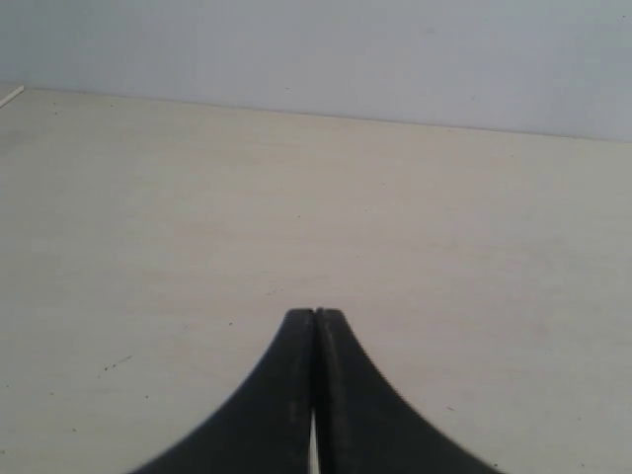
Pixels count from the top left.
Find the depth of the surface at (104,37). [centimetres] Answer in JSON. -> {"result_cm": 60.5}
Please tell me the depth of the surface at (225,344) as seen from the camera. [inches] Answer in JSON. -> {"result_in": 13.2}
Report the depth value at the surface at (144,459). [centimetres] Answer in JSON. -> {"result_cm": 26.7}
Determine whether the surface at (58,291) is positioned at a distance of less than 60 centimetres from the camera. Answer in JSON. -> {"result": true}
